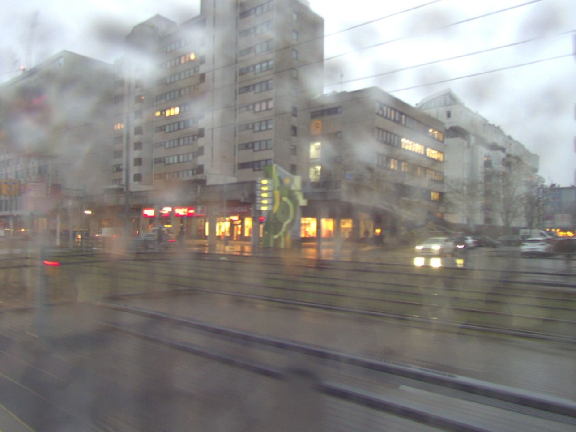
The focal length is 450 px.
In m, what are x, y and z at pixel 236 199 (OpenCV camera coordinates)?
(-5.57, -1.68, 48.02)

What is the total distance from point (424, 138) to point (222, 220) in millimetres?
35934

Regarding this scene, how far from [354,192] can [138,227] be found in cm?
4336

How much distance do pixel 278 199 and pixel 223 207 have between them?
962 cm

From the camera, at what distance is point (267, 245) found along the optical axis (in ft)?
149

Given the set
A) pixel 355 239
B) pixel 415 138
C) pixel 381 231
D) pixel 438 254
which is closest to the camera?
pixel 438 254

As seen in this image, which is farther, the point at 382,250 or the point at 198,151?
the point at 198,151

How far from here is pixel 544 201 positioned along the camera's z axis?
3368 centimetres

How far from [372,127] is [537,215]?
100 ft

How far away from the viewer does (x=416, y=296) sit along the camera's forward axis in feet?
36.0

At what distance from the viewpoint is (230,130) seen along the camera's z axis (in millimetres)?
67235

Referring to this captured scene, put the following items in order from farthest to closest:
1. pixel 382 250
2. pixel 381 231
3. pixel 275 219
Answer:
1. pixel 381 231
2. pixel 275 219
3. pixel 382 250

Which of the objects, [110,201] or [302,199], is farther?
[110,201]

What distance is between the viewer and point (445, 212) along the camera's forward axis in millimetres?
74387

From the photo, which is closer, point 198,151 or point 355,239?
point 355,239

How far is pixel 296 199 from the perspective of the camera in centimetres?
4314

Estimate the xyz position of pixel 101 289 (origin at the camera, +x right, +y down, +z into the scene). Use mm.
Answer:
(-4623, 1781, 10989)

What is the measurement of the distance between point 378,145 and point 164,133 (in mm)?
38482

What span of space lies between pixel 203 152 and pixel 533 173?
46.8 m

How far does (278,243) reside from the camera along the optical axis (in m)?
44.5

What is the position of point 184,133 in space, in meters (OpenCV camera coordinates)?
(-17.44, -13.59, 75.01)

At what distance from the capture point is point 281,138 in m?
63.5

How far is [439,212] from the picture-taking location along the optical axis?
72179mm
